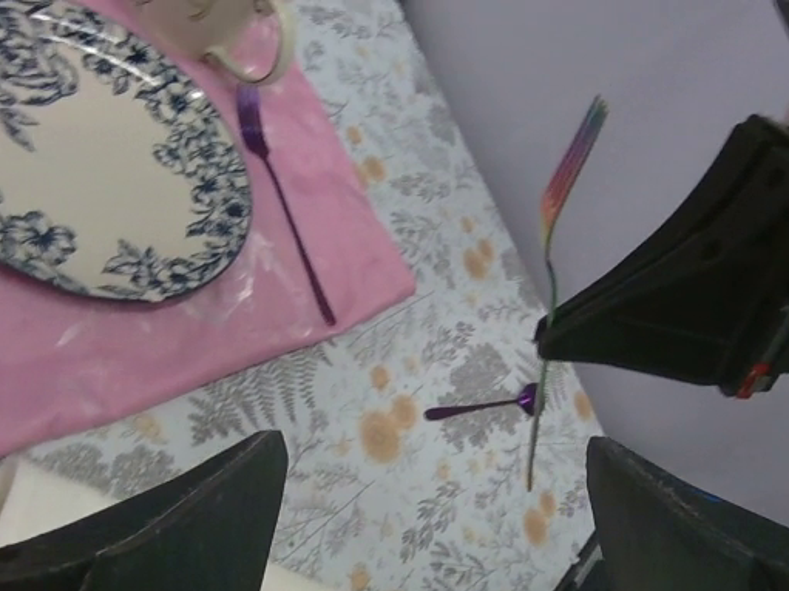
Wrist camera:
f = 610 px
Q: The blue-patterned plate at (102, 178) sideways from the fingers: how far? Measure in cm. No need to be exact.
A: 22 centimeters left
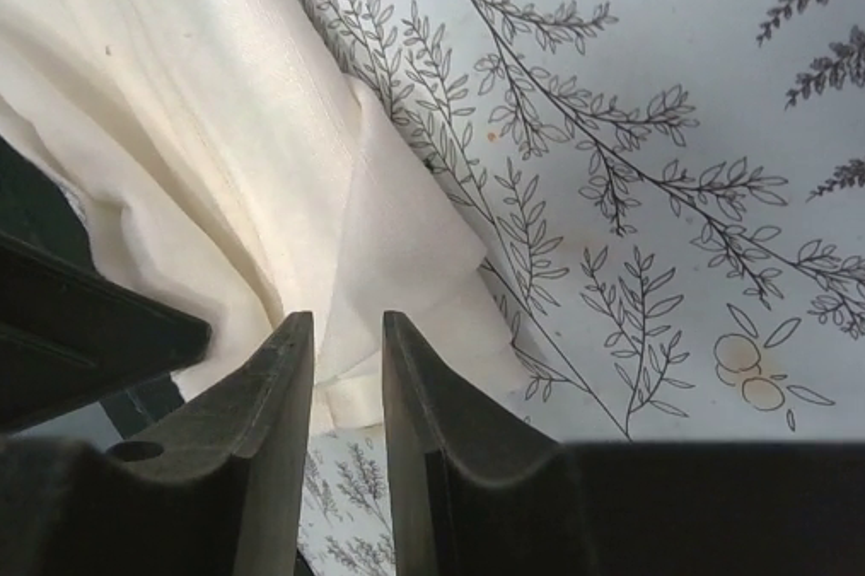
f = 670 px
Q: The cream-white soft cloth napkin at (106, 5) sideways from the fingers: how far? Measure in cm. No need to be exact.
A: 9 centimeters left
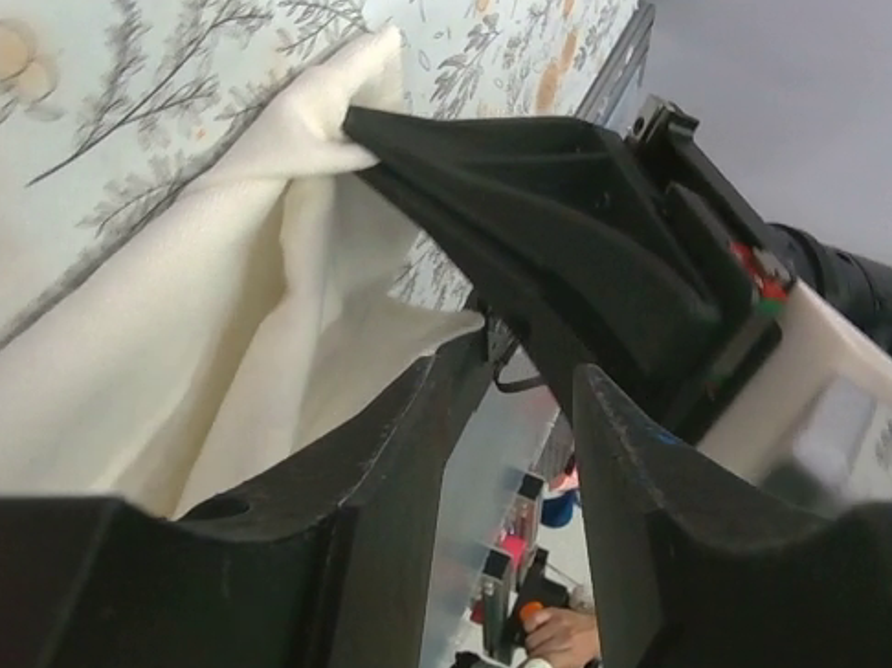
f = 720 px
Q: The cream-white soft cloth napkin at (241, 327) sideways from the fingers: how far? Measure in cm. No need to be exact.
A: 7 centimeters left
